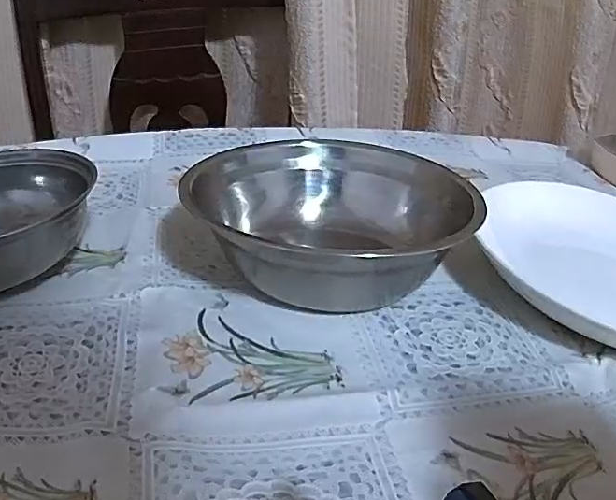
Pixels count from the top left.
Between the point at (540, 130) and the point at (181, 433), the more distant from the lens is the point at (540, 130).
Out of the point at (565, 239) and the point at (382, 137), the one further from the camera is the point at (382, 137).
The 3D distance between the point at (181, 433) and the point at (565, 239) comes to 0.314 m.
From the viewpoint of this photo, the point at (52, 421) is 0.208 m away.
